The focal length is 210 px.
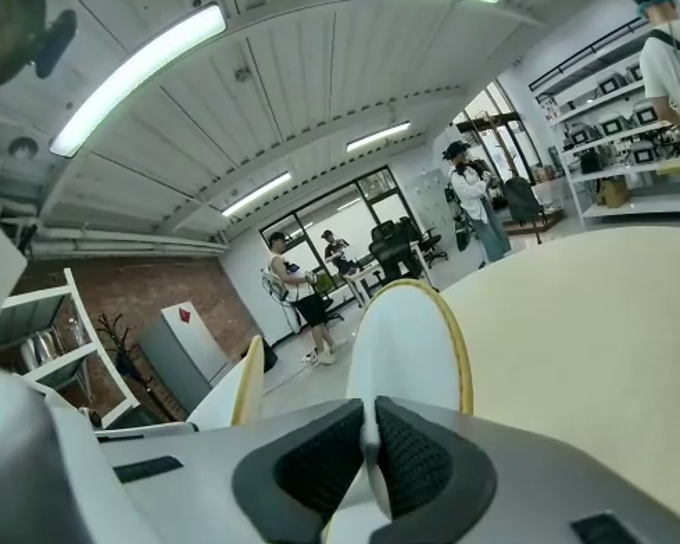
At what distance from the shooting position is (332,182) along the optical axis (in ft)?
18.949

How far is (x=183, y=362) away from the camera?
2.209 metres

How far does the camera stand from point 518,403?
0.772ft

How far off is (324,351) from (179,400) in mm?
2240

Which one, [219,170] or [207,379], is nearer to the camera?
[207,379]

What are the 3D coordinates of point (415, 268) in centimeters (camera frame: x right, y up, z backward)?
(110.9, 6.4, -299.8)

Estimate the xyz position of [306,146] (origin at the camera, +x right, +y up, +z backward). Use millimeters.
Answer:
(-647, 2318, -3665)

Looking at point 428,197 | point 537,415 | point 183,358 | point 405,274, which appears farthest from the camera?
point 428,197

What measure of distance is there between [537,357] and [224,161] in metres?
4.143

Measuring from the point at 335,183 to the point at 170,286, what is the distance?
467.2 centimetres

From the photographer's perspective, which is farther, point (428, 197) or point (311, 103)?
point (428, 197)

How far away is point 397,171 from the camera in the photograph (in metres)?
5.638

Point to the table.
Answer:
(625, 347)

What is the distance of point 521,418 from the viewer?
210mm

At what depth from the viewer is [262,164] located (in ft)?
11.589

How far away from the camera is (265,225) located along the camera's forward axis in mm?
5829

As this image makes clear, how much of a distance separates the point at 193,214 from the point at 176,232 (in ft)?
3.301

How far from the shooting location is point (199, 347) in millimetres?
2484
